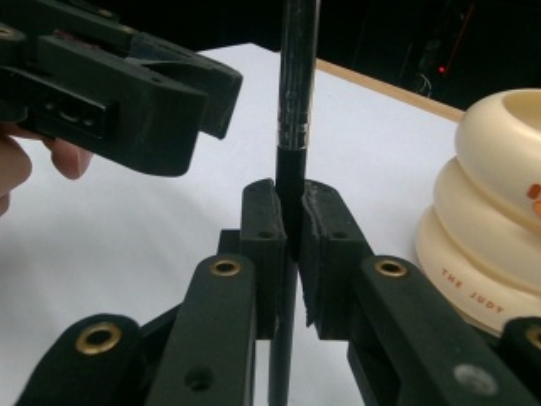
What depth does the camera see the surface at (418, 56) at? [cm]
178.3 cm

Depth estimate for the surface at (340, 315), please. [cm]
7.9 cm

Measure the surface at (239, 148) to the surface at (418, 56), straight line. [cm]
176.4 cm

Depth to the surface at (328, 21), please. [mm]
1392 mm

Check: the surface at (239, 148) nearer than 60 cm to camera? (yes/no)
yes

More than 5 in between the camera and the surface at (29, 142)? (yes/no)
yes

